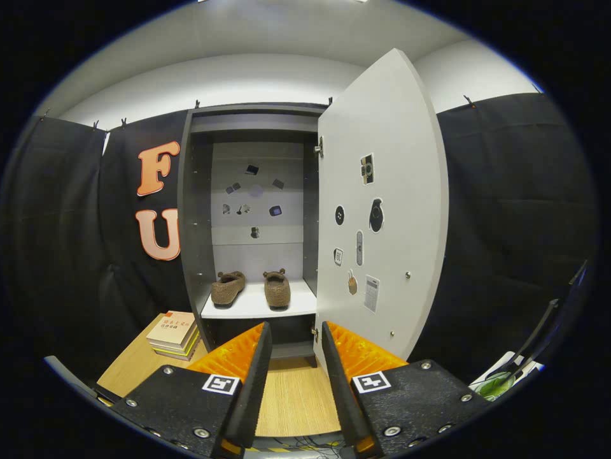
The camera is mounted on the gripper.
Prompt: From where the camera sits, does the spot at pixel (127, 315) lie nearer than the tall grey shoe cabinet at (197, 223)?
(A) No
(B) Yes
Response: A

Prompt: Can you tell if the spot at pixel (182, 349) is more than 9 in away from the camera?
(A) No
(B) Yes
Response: B

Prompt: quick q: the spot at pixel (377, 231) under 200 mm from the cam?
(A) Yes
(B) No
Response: B

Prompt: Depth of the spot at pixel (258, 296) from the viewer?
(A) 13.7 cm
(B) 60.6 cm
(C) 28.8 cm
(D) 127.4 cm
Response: B

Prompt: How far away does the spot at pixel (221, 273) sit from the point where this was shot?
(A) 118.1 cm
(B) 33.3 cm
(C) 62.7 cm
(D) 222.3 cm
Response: C

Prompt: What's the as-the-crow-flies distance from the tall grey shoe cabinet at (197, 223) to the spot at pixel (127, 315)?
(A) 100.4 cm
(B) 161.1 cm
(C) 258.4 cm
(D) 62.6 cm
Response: A

